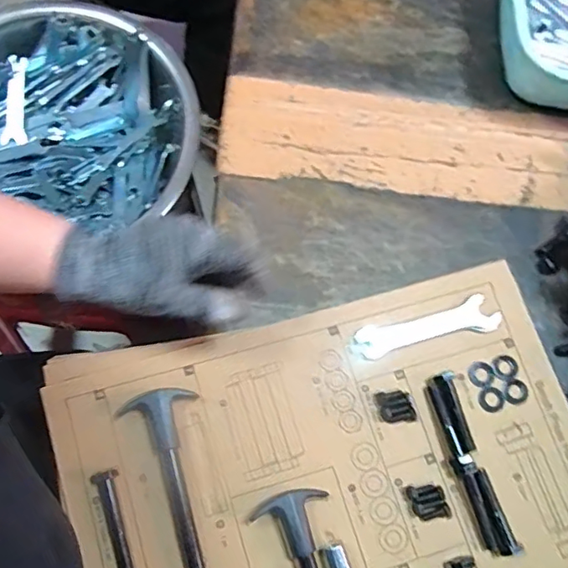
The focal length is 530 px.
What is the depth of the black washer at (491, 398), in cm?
40.3
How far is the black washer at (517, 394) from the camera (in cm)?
40.4
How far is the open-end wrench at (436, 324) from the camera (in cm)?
41.3
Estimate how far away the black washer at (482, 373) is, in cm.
40.7
